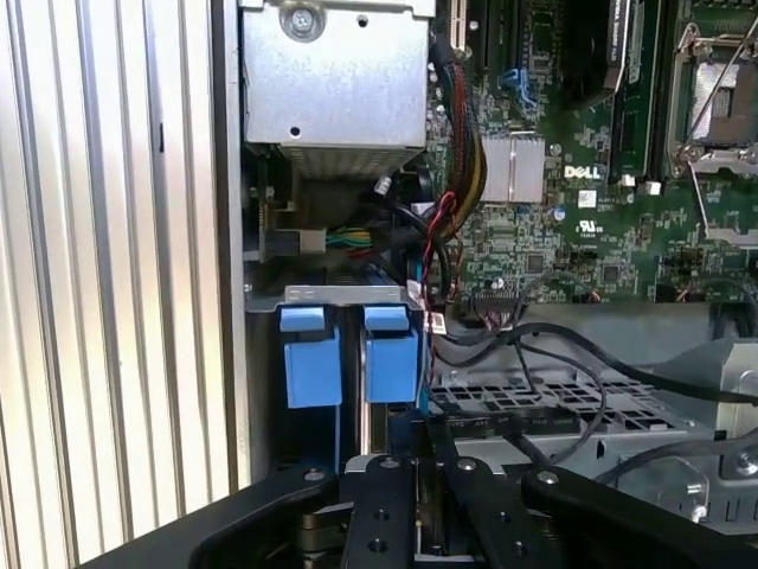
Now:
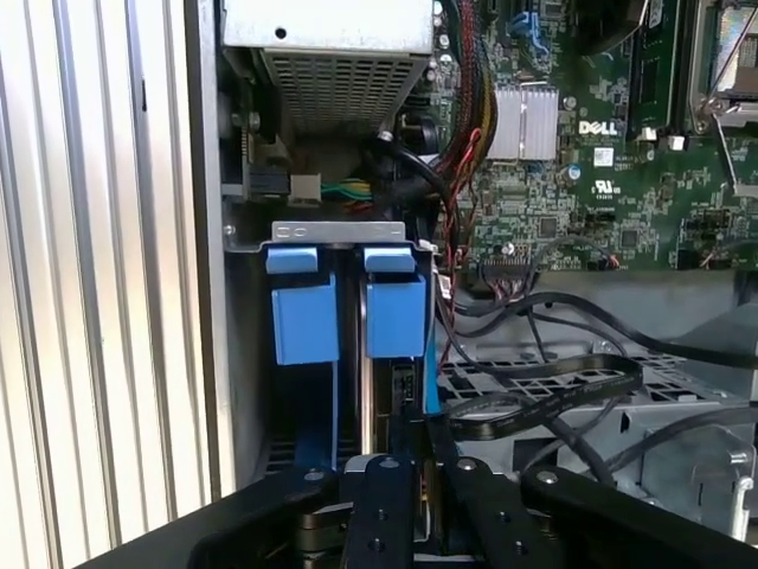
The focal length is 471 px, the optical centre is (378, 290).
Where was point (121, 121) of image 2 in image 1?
[140, 164]
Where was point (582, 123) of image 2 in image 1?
[567, 168]
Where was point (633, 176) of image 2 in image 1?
[614, 216]
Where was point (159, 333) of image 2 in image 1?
[172, 359]
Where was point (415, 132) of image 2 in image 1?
[412, 177]
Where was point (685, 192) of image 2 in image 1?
[662, 231]
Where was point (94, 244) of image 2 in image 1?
[113, 277]
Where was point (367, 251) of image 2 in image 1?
[367, 311]
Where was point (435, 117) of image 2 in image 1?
[431, 163]
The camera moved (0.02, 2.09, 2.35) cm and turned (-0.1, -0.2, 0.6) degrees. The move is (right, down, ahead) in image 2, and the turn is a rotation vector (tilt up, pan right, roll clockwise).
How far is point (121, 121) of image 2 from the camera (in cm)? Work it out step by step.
Match in image 1: (140, 164)
Lens distortion: small
Without the rotation = (140, 164) rotated by (0.1, 0.2, -0.6) degrees = (141, 166)
Parallax in y = 166 - 121 = 45 px
Pixels from centre = 166 - 290 = -124 px
Depth = (focal length × move down - pixels from centre × move ahead) / parallax = (471 × 2.09 - (-124) × 2.35) / 45 = (984.39 - (-291.4)) / 45 = 1275.79 / 45 = 28.4 cm
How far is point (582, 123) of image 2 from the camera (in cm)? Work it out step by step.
Match in image 1: (567, 168)
Lens distortion: small
Without the rotation = (567, 168) rotated by (0.1, 0.2, -0.6) degrees = (568, 165)
Parallax in y = 165 - 123 = 42 px
Pixels from centre = 165 - 290 = -125 px
Depth = (focal length × move down - pixels from centre × move ahead) / parallax = (471 × 2.09 - (-125) × 2.35) / 42 = (984.39 - (-293.75)) / 42 = 1278.14 / 42 = 30.4 cm
